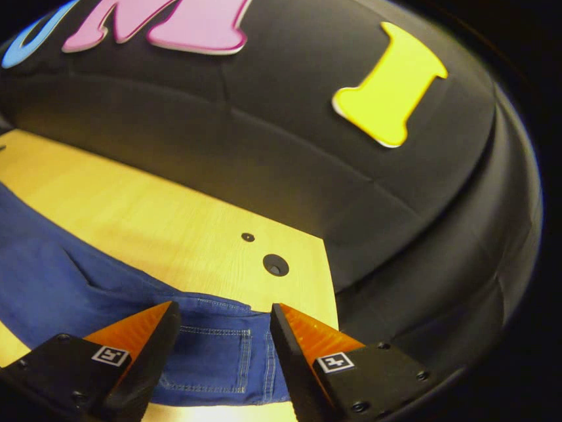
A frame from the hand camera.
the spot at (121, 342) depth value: 6 centimeters.
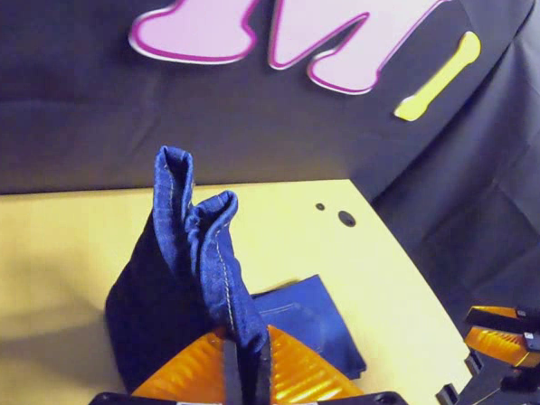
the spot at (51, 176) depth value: 31 centimeters.
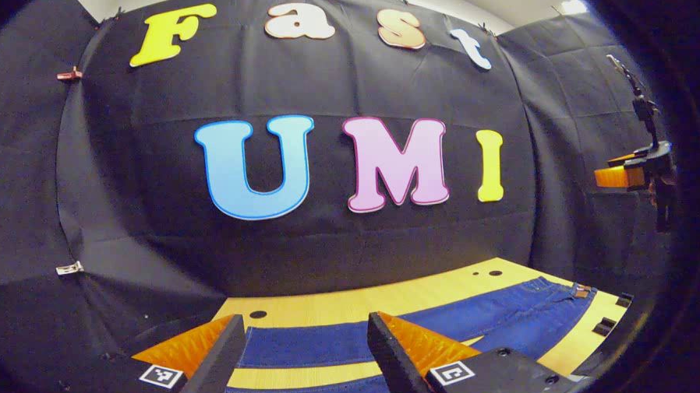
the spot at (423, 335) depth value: 11 centimeters.
